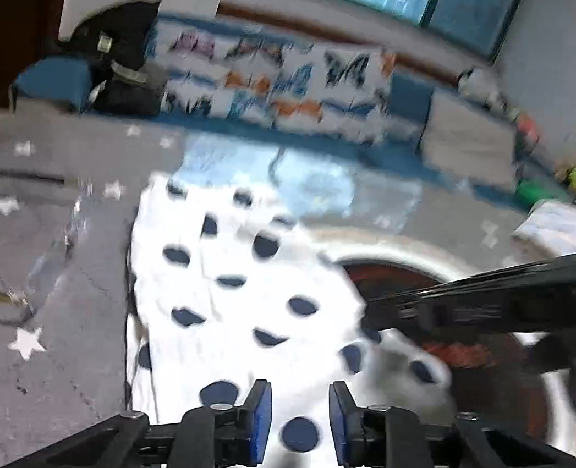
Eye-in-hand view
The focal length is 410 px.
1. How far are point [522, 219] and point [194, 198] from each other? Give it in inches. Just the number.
23.4
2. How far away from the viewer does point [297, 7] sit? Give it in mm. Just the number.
2325
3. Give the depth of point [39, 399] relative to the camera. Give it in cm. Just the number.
16.7
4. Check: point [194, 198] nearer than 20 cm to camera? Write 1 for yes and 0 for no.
0
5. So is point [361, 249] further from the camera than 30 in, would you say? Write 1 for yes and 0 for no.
0
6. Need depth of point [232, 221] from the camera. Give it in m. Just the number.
0.335
